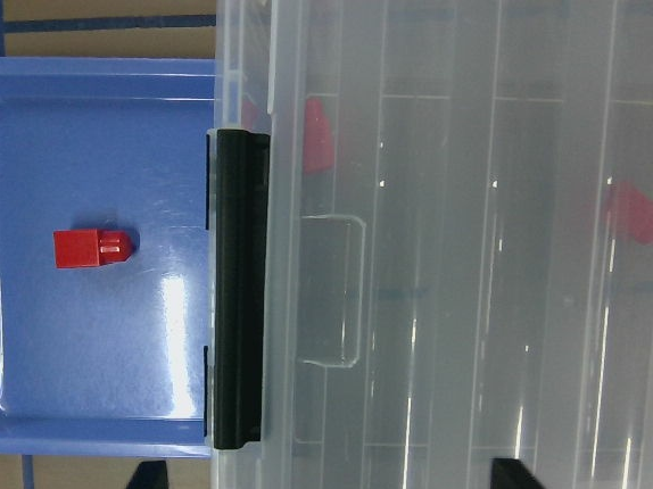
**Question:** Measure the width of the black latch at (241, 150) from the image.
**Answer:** Around 2.7 cm

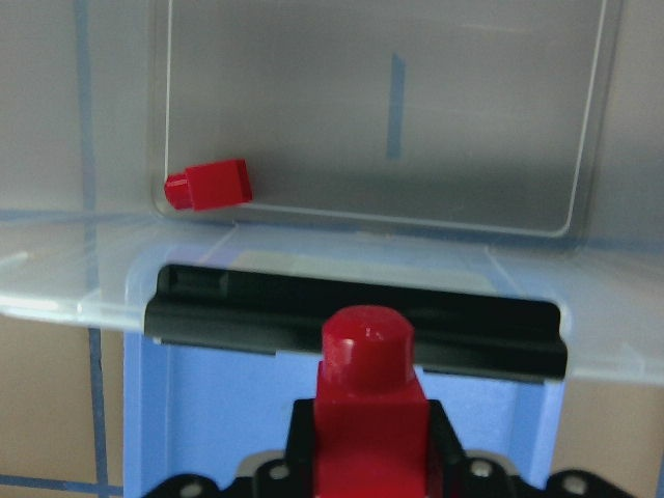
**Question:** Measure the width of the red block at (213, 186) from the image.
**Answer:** Around 3.1 cm

